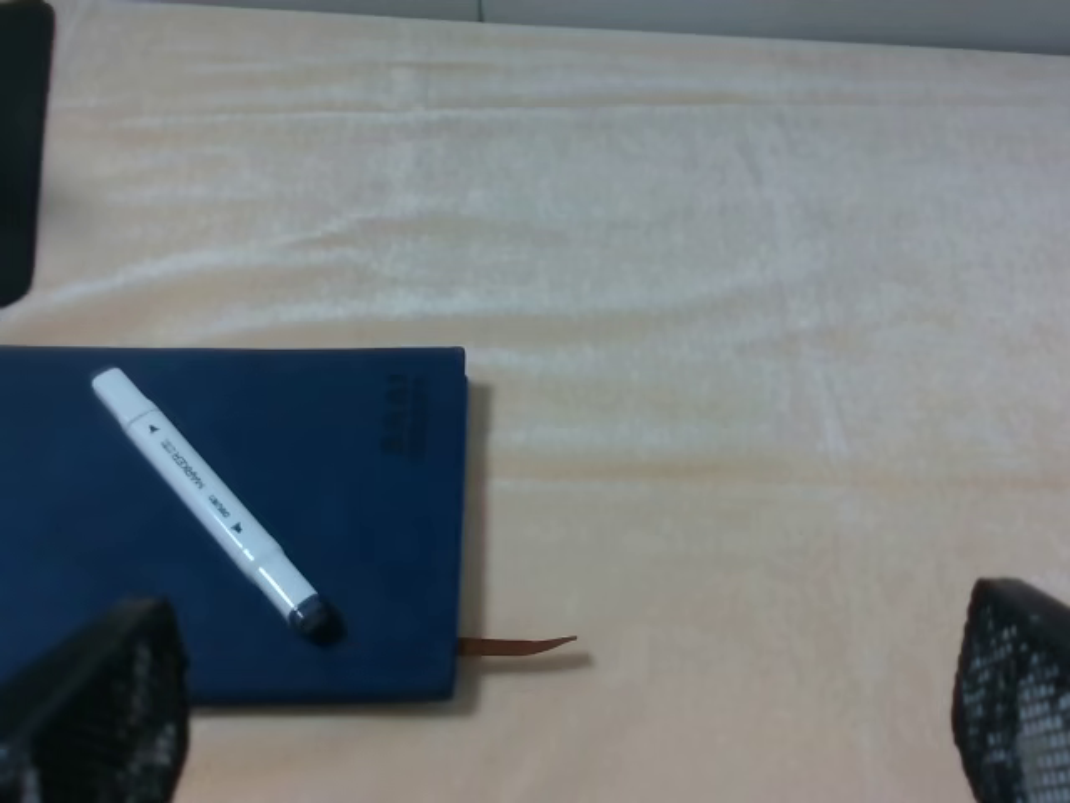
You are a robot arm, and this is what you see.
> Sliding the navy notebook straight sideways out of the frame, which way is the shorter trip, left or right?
Left.
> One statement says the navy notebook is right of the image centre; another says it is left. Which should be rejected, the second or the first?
The first.
